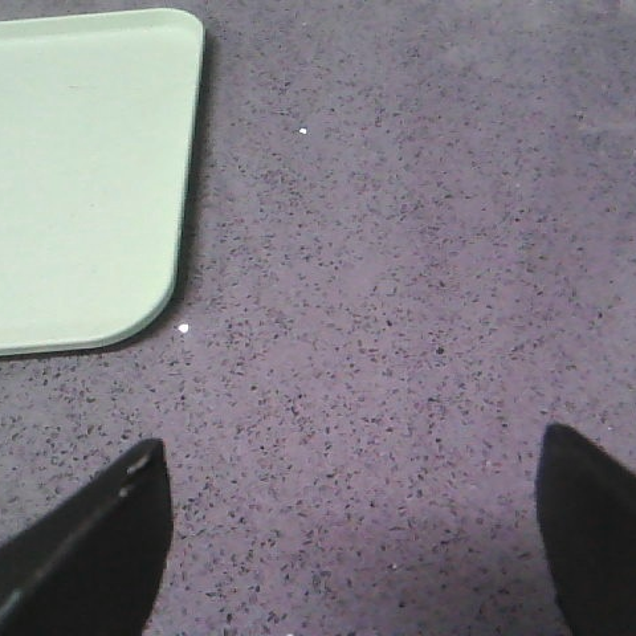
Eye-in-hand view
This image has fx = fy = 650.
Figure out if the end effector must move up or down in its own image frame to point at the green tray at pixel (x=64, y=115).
Up.
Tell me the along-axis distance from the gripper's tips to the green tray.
31.3 centimetres.
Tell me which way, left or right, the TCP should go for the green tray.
Left.
